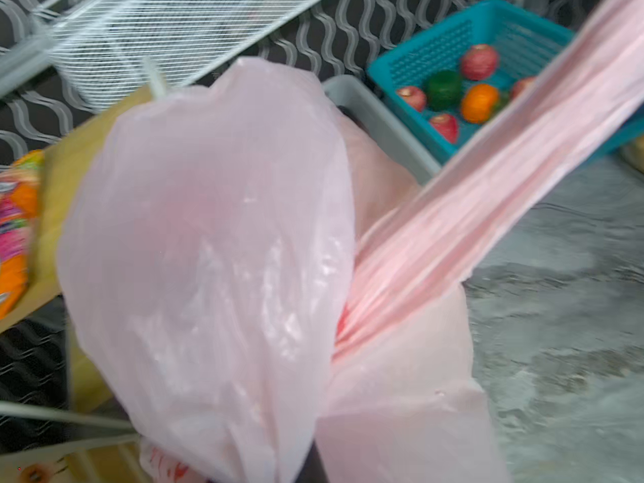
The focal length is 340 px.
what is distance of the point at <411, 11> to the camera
26 in
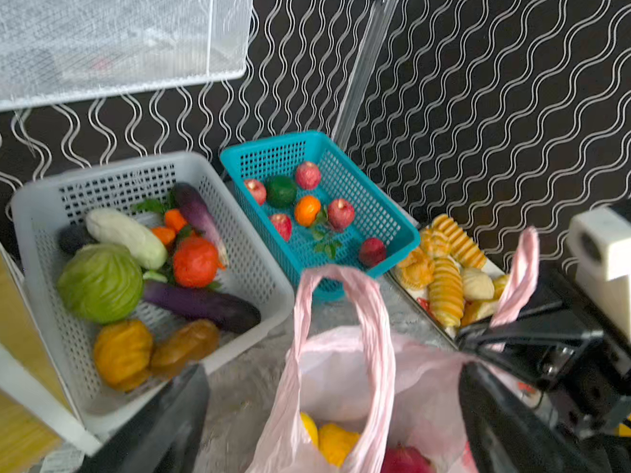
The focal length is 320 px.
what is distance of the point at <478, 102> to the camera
25 in
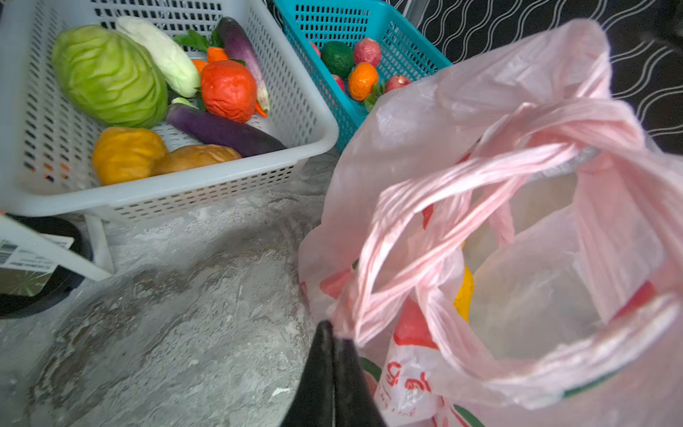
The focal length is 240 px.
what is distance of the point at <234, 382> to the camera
8 in
